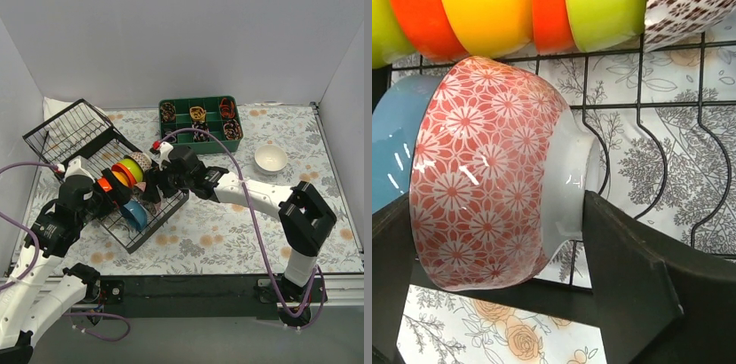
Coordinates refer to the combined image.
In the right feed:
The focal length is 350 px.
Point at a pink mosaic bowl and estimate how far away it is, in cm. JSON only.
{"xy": [478, 142], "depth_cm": 12.5}
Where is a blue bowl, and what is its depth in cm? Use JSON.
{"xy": [388, 151], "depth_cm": 18.3}
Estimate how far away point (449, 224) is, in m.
0.12
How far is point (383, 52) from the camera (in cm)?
25.2
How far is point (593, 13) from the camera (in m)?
0.17
